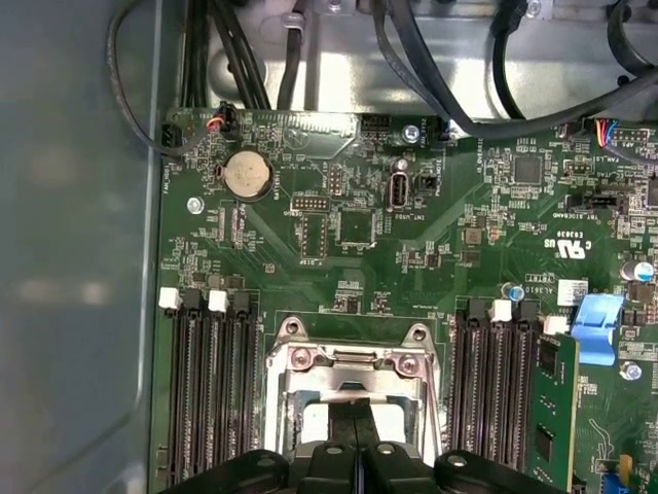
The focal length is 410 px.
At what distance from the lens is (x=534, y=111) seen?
0.622 feet

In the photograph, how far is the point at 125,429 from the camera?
0.167m

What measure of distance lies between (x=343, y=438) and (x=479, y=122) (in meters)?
0.130

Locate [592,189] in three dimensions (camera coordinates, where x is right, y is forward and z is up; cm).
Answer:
(11.6, 17.7, 2.7)

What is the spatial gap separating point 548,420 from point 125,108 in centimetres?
19.9

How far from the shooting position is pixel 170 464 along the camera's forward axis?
0.594 ft

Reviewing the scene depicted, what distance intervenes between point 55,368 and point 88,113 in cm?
8.3

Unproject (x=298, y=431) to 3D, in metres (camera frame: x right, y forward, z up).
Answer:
(-0.012, 0.175, -0.078)

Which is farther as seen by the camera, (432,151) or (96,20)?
(432,151)

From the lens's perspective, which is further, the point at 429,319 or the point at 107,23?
the point at 429,319

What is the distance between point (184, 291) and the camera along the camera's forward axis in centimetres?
18.3

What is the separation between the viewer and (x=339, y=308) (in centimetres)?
18.0

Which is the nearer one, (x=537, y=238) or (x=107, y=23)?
(x=107, y=23)

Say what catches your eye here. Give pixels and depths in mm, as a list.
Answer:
- board [390,247]: 180 mm

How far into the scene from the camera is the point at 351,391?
16.9cm

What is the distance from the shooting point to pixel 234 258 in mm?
182

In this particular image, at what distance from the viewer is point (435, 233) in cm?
17.9

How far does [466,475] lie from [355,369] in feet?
0.262
